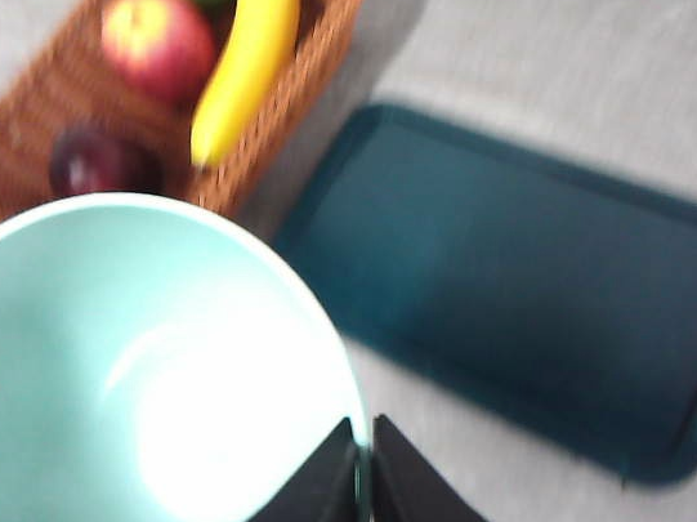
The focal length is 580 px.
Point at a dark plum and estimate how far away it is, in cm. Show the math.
Pixel: (98, 160)
Opposite edges: (51, 163), (159, 158)
Size in pixels = sqrt((159 - 51)**2 + (163 - 158)**2) = 108 px
Real size ~ 6.4 cm
Distance from the camera = focal length * real size / size in pixels = 580 * 6.4 / 108 = 34.4 cm
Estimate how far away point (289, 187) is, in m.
0.386
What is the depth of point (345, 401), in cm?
11.2
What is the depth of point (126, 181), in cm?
35.8
